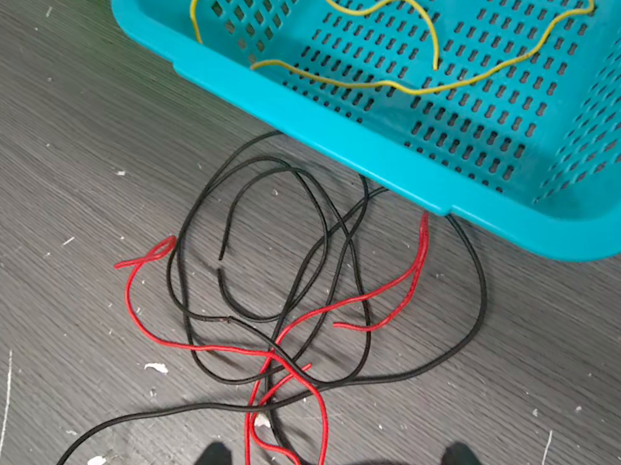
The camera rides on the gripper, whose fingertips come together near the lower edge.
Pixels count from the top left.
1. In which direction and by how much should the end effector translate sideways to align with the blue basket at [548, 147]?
11.7 cm to the right
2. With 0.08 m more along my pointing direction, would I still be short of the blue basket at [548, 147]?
yes
